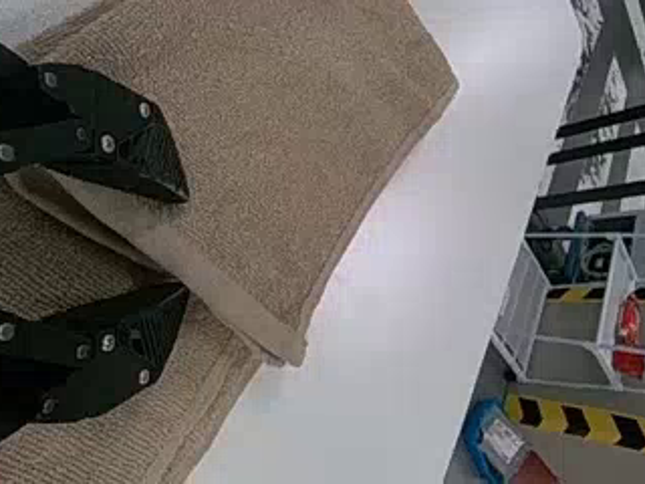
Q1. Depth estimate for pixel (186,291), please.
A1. 19.6 centimeters

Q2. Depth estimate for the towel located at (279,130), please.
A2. 24.7 centimeters

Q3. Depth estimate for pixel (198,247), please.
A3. 20.9 centimeters

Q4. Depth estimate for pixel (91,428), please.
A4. 18.0 centimeters

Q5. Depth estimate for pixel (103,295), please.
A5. 19.1 centimeters

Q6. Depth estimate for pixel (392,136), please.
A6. 30.2 centimeters

